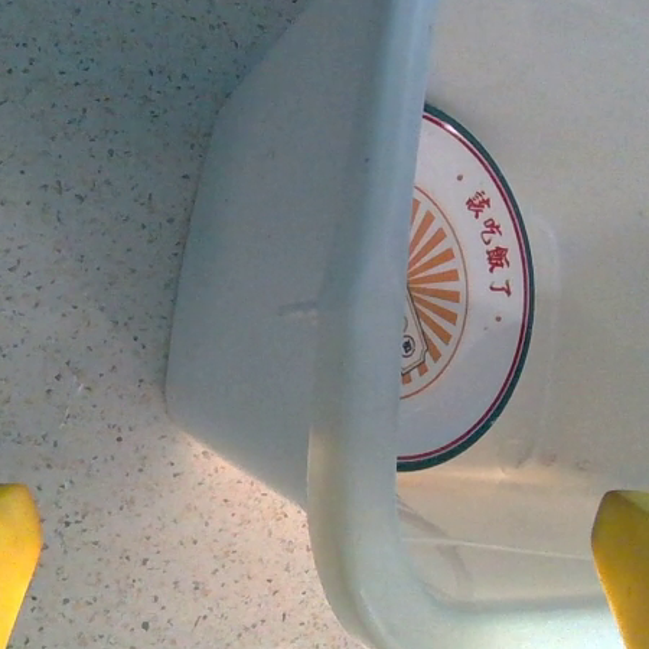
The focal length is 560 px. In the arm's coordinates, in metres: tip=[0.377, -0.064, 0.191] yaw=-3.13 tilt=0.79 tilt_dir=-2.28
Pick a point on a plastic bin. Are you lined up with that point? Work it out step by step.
Plastic bin: at (605, 94)
Where the gripper would land if lowered straight down: (296, 512)
Error right in the image ≈ 0.210 m
Error up in the image ≈ 0.158 m
Image right, in the arm's axes = (cos(yaw), sin(yaw)) = (cos(-3.13), sin(-3.13)) = (-1.000, -0.012)
Image up, in the arm's axes = (-sin(yaw), cos(yaw)) = (0.012, -1.000)
Move = error right * image right + error up * image up = 0.210 * (-1.000, -0.012) + 0.158 * (0.012, -1.000) = (-0.208, -0.161) m
Goal = tip + move = (0.377, -0.064) + (-0.208, -0.161) = (0.169, -0.225) m
Length of the move = sqrt((-0.208)^2 + (-0.161)^2) = 0.263 m
Lined up (within 0.02 m)? 0.263 >= 0.02, so no
